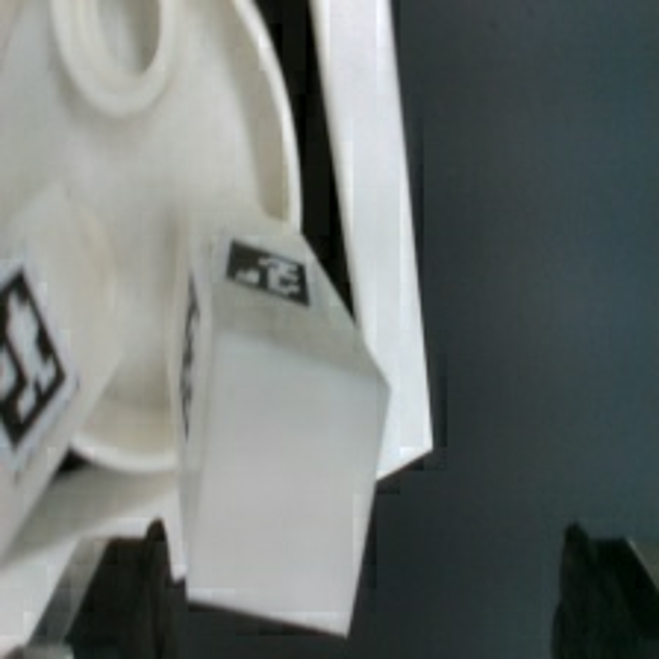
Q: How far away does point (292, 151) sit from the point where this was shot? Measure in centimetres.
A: Point (292, 151) sits about 14.2 centimetres away.
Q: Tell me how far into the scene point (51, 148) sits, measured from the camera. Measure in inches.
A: It's roughly 5.8 inches from the lens.
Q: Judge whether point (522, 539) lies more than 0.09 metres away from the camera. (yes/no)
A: Yes
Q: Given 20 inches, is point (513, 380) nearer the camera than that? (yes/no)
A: Yes
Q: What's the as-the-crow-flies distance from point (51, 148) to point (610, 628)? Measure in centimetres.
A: Looks like 16.4 centimetres.
